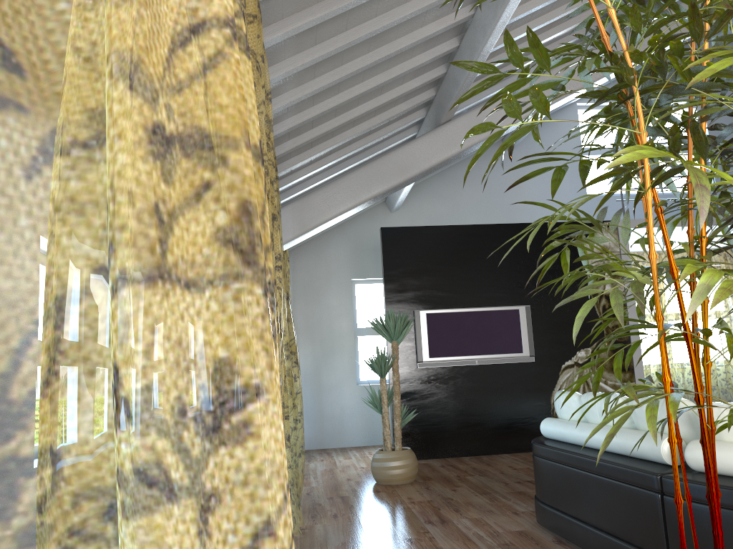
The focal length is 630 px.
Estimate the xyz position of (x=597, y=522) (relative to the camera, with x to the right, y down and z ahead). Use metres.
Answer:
(1.11, 1.20, 3.06)

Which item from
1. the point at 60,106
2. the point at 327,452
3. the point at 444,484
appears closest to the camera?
the point at 444,484

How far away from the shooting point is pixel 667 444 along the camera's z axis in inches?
105

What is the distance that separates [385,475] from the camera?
548cm

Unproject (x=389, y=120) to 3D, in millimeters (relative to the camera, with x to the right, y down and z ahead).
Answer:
(199, -1359, 5592)

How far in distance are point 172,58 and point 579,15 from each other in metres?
7.97

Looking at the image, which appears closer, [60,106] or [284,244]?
[284,244]

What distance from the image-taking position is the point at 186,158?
12.8 meters

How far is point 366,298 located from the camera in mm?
8939

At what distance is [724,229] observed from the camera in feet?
6.24

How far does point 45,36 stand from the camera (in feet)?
20.4

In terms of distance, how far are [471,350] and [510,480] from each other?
1.93 meters

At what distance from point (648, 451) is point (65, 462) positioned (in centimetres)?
1101

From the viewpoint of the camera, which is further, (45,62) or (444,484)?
(45,62)

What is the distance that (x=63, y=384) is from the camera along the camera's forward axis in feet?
38.3

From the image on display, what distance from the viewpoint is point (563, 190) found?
368 inches

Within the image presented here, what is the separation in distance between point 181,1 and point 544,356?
9.30m

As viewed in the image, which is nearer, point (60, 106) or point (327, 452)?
point (60, 106)

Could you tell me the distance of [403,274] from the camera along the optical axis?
7.20m

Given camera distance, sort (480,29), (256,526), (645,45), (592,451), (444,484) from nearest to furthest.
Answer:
(592,451) < (480,29) < (444,484) < (645,45) < (256,526)

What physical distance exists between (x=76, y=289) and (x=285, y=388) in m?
5.19

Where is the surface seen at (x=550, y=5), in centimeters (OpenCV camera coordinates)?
(150, -221, 520)

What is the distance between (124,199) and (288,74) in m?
8.68
